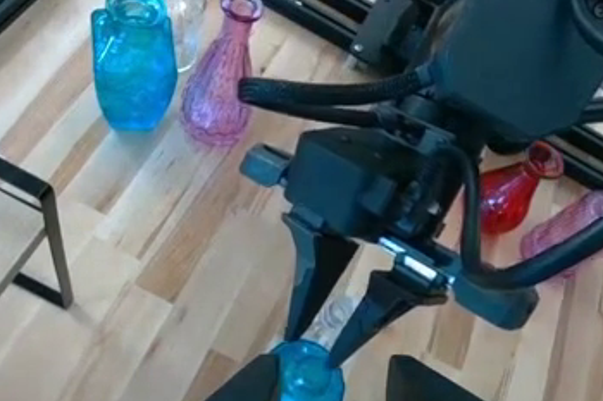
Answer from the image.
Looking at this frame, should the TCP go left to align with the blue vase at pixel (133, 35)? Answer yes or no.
Yes.

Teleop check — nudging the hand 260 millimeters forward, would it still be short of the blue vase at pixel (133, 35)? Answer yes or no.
Yes.

